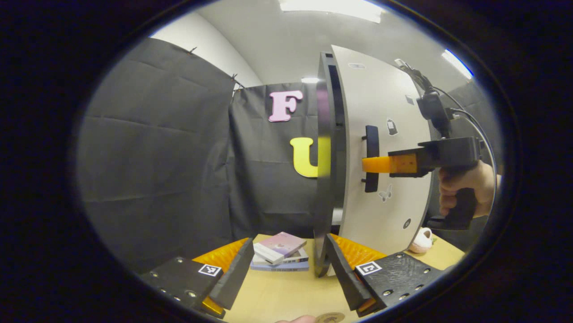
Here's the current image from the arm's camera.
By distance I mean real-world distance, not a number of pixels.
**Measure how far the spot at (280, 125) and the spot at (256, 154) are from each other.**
around 0.362m

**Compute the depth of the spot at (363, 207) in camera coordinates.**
around 0.332m

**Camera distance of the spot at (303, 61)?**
around 2.282m

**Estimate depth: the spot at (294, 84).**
around 1.303m

